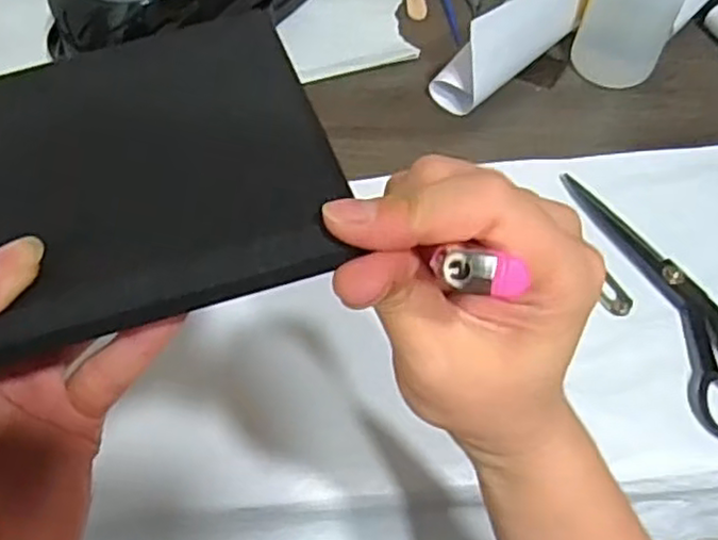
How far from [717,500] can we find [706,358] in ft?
0.320

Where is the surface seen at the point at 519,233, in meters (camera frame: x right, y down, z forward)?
(0.044, -0.010, 0.197)

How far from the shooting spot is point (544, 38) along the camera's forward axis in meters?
0.658

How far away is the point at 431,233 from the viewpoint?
7.69 inches

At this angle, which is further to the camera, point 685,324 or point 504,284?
point 685,324

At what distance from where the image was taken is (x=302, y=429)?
1.619ft

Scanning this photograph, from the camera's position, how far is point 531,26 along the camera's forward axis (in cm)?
63.4

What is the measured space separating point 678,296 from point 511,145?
0.191 m

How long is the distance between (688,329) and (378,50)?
1.215 ft

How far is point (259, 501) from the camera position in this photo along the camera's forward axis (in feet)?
1.567

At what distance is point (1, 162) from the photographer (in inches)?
14.59

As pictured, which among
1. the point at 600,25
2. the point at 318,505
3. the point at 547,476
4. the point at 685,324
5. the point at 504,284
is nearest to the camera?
the point at 504,284

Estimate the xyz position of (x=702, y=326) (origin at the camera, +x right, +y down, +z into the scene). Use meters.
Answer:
(0.247, 0.040, 0.530)

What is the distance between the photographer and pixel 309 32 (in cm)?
68.9

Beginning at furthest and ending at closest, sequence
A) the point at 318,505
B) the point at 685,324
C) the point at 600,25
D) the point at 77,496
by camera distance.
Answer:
the point at 600,25
the point at 685,324
the point at 318,505
the point at 77,496

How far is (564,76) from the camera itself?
678mm

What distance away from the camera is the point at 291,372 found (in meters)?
0.508

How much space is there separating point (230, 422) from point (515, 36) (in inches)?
15.86

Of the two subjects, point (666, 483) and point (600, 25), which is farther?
point (600, 25)

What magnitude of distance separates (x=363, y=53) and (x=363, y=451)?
15.07 inches

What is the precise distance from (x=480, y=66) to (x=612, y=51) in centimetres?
13.4

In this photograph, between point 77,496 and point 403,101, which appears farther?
point 403,101

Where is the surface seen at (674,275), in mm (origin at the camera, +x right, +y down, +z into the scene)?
(238, 3, 553)
